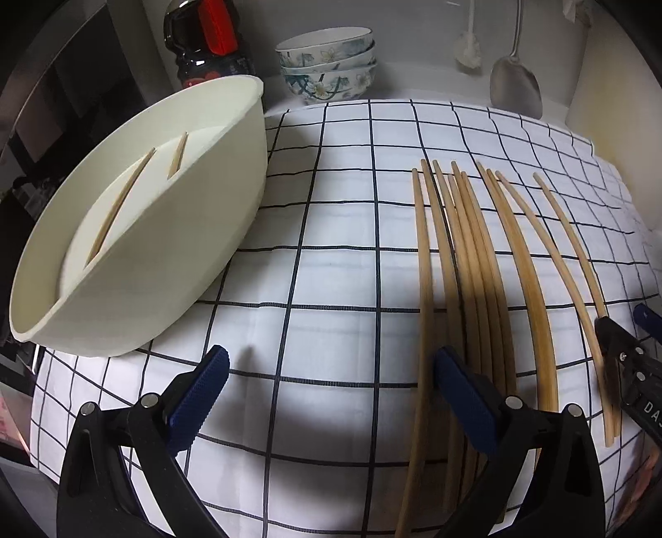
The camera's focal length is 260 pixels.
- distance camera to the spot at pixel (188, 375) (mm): 79
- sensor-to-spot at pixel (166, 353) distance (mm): 126
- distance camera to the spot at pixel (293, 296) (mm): 138
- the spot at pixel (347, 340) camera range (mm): 123
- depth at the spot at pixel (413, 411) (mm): 101
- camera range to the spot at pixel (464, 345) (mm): 113
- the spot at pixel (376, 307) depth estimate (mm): 130
